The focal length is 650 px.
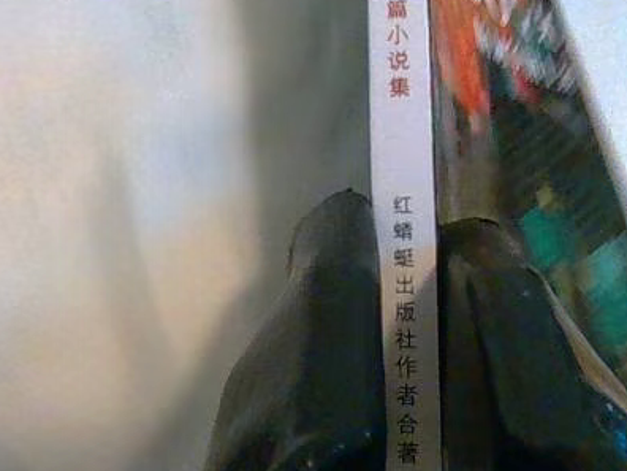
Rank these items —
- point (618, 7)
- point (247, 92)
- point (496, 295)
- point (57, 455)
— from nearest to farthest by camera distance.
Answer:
point (496, 295) → point (57, 455) → point (247, 92) → point (618, 7)

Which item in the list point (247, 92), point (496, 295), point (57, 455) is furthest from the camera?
point (247, 92)

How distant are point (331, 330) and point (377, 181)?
0.081ft

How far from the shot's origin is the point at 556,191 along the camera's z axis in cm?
16.6

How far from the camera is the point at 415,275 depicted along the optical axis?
83mm

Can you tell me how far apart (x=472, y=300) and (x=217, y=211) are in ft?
0.205

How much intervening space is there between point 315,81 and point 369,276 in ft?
0.258

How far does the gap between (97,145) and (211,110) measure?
0.077 ft

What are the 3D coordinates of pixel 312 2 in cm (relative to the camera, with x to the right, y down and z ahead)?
(0.0, -5.6, 15.4)

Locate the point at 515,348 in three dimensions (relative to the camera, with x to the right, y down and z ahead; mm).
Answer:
(20, 11, 65)

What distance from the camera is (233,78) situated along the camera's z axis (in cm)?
13.3

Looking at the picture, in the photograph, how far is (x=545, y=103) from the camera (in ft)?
0.573

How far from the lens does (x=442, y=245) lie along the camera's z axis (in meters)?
0.085

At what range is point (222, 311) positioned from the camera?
0.114m

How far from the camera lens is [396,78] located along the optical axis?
0.088m

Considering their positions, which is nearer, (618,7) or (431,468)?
(431,468)

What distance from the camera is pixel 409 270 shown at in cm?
8.3

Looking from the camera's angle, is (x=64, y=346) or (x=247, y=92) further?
(x=247, y=92)

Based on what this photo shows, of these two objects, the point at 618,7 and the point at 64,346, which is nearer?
the point at 64,346

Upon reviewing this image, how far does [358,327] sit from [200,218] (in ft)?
0.193

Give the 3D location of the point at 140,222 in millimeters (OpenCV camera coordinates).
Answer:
(-30, -2, 115)

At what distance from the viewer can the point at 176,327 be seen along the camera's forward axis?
11.0 cm

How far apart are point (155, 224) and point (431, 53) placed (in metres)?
0.057
